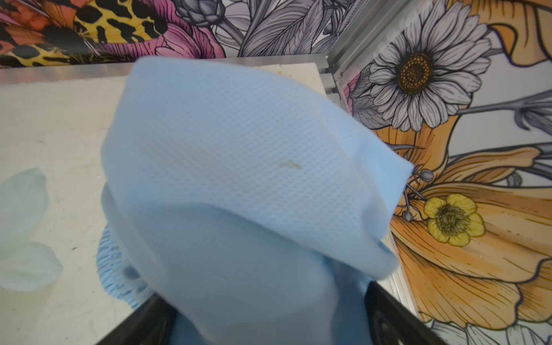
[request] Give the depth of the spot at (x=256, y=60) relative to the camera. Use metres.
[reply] Around 0.243m.
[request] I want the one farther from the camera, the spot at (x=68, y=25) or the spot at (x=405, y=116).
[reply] The spot at (x=405, y=116) lies farther out.
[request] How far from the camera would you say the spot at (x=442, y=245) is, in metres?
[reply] Roughly 0.246m.
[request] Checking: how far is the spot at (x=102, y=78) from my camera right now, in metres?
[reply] The camera is 0.173m from the spot at (x=102, y=78).
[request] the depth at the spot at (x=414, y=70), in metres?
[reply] Roughly 0.228m.
